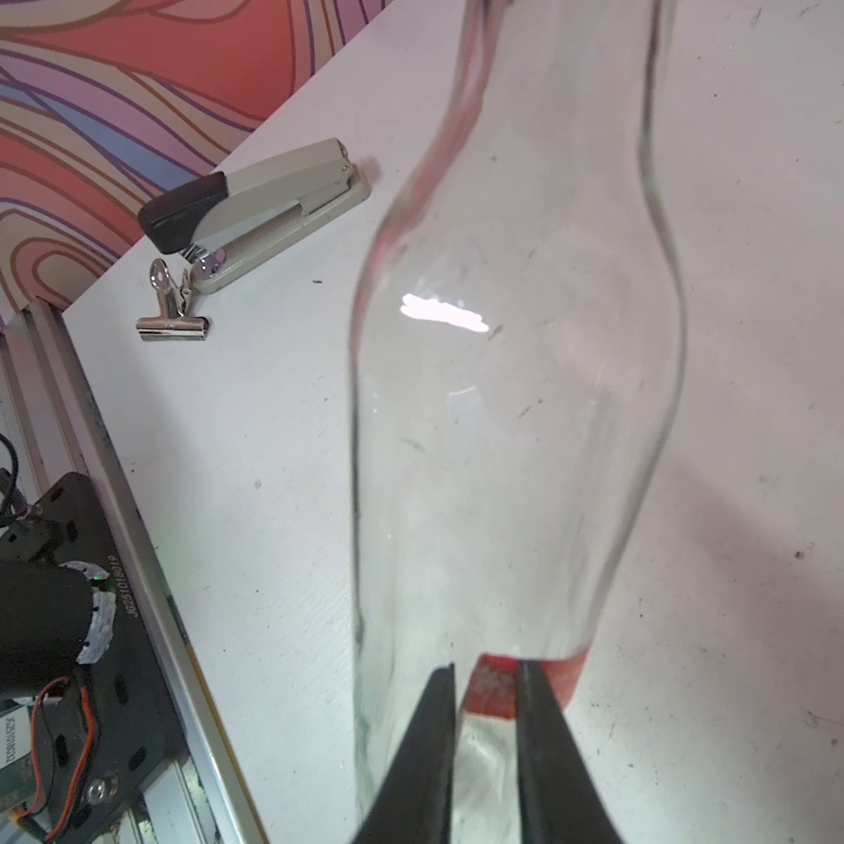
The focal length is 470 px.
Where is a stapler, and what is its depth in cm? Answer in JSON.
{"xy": [228, 218], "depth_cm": 32.7}
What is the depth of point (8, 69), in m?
0.35
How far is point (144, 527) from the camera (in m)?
0.31
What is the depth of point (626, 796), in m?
0.18
